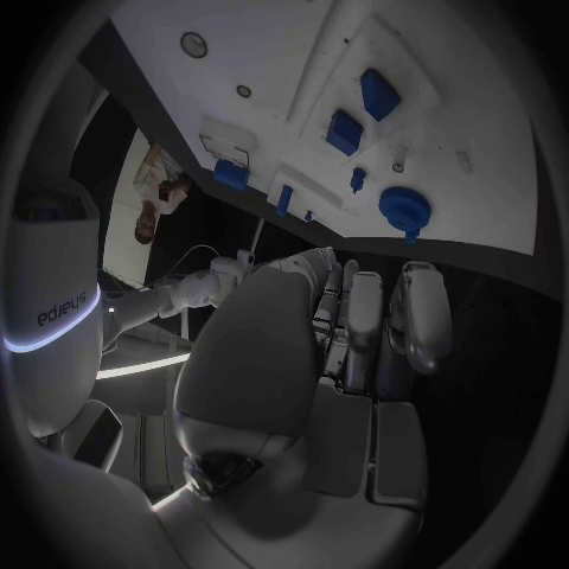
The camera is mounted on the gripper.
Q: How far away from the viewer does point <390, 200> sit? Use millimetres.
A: 149
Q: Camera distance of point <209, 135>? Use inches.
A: 5.8
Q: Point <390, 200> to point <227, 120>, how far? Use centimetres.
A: 20.0
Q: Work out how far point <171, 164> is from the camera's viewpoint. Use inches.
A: 35.8
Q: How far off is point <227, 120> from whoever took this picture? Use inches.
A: 5.5
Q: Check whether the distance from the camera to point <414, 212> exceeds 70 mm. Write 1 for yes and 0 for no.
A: 1
